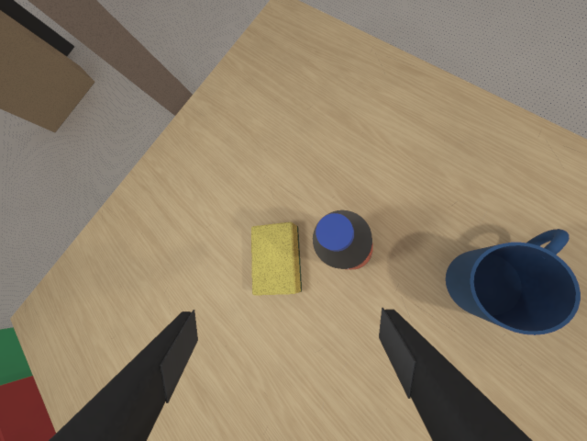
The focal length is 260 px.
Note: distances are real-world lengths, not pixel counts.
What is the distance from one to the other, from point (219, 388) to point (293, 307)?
16.4 centimetres

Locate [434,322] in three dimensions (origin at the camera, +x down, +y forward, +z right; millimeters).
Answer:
(124, 313, 172)

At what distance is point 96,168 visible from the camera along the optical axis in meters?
1.757

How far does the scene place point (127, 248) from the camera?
480 mm

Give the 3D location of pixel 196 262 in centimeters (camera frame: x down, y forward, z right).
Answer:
(7.0, 42.9, -16.2)

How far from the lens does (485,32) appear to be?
3.794 ft

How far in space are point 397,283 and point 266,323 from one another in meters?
0.192

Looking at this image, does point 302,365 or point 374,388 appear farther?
point 302,365

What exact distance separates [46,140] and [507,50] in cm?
298.9

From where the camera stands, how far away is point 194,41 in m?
1.706

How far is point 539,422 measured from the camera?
26.8 centimetres

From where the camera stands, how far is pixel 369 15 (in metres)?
1.351

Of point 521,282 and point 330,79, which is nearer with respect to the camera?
point 521,282

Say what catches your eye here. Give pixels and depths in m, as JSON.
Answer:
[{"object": "mug", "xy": [517, 284], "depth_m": 0.292}, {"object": "sponge", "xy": [275, 259], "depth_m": 0.353}, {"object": "bottle", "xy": [339, 237], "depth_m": 0.205}]

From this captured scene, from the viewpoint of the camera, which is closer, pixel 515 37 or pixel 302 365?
pixel 302 365

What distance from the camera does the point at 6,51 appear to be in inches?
60.90

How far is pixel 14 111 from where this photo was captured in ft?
5.694

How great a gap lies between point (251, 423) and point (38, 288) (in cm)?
52.0
